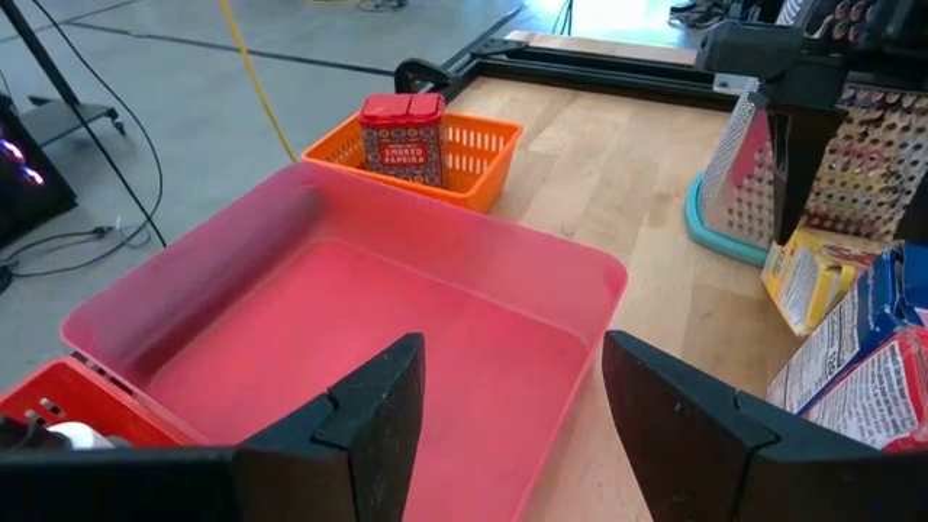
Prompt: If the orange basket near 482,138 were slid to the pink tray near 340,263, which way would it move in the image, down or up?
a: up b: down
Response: b

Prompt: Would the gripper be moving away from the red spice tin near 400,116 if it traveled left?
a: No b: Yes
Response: a

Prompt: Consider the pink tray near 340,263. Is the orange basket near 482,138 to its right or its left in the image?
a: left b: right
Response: b

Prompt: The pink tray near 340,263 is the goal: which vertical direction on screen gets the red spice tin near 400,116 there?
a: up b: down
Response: b

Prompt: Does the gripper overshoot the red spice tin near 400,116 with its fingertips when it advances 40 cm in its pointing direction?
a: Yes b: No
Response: a

